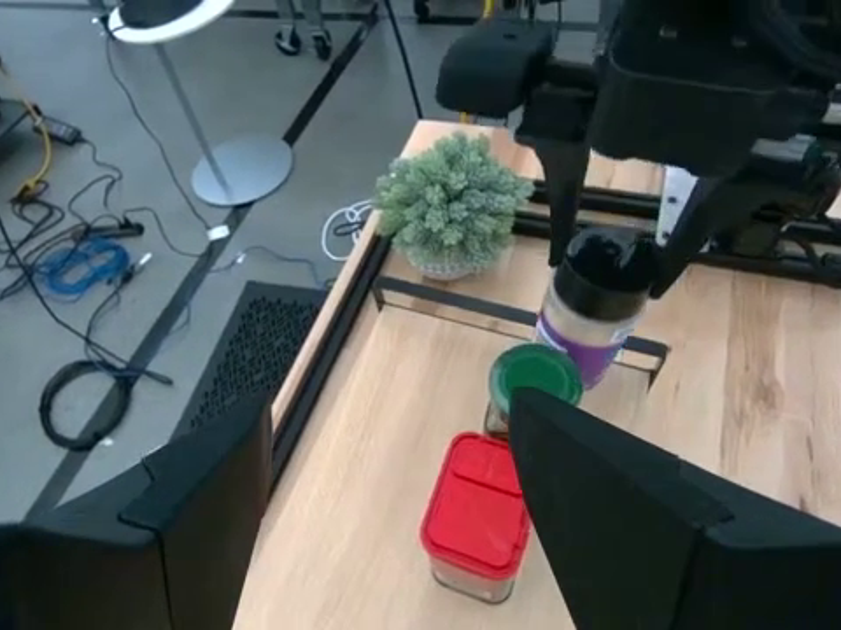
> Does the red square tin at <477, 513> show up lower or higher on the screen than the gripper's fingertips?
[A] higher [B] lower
B
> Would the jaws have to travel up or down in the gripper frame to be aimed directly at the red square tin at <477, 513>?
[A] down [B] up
A
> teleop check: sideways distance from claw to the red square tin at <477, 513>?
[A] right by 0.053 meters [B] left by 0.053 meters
A
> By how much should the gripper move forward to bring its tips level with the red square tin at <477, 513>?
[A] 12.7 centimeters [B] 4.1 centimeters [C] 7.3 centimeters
A
